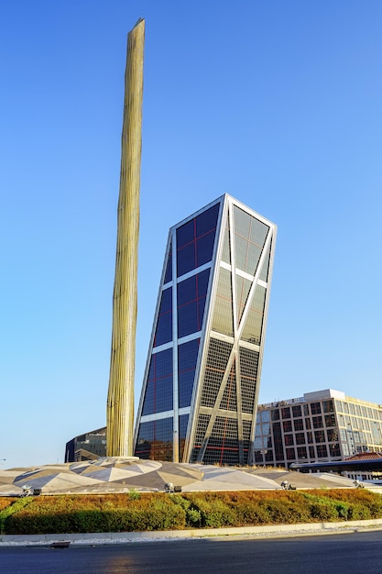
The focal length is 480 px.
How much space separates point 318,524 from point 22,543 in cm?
1635

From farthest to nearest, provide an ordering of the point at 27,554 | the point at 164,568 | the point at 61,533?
the point at 61,533 → the point at 27,554 → the point at 164,568

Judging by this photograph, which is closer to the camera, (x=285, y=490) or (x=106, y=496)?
(x=106, y=496)

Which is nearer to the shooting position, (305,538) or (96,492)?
(305,538)

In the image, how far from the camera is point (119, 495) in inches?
1161

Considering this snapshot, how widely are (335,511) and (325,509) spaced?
2.70 feet

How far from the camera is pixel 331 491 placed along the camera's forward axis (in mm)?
36062

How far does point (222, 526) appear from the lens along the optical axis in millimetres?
25953

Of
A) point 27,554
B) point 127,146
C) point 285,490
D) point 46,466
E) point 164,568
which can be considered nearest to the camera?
point 164,568

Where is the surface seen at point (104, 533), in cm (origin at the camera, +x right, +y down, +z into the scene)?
(-437, 1247, 2436)

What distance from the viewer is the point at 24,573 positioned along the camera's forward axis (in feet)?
47.8

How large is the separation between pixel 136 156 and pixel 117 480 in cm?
4655

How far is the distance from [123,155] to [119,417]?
123ft

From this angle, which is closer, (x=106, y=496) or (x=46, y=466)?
(x=106, y=496)

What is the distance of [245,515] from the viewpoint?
27172 mm

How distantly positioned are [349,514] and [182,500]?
435 inches

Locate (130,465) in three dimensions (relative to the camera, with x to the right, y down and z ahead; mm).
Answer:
(-6342, 18690, 50406)

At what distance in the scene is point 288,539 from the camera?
23.4 m

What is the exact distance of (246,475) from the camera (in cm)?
4319

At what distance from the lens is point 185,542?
23.1 meters

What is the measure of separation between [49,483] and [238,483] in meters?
15.1

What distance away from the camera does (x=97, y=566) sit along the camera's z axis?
15.7 meters

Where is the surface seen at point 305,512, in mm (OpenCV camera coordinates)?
(6899, 13550, 28953)
